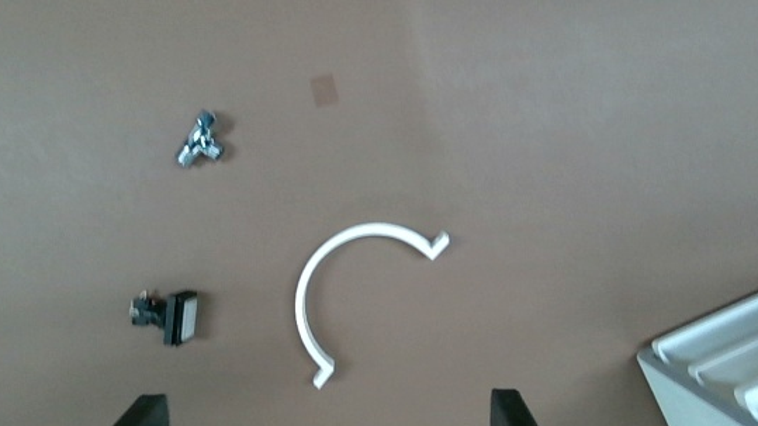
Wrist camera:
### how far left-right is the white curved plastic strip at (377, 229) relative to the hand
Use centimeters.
2.0 right

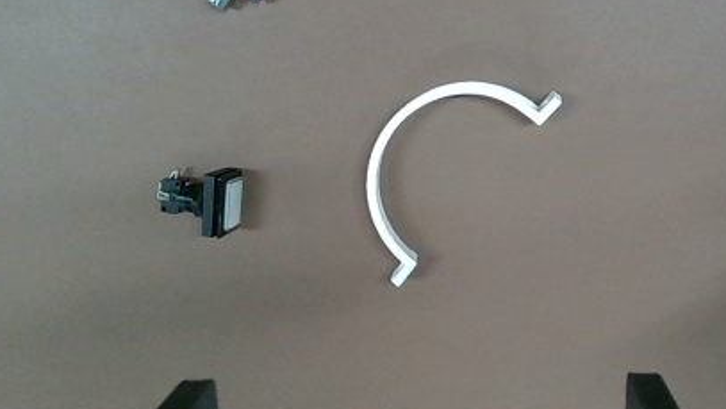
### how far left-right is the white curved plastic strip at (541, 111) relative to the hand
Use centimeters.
6.5 right

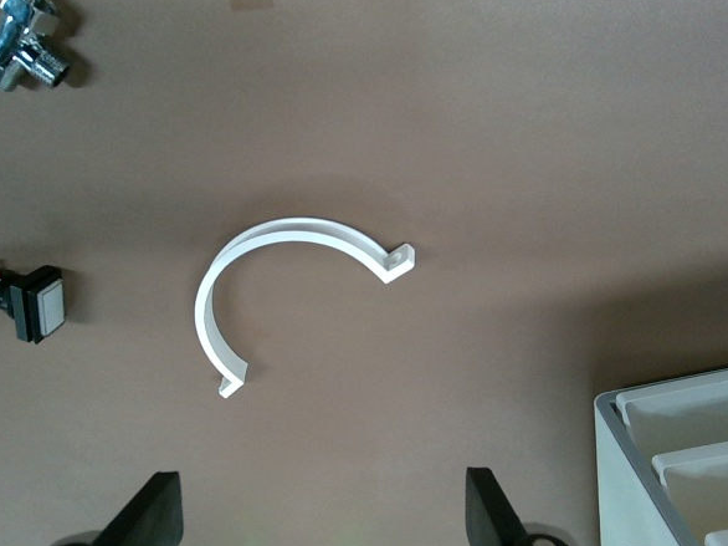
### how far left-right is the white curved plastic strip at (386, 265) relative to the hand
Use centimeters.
3.1 right

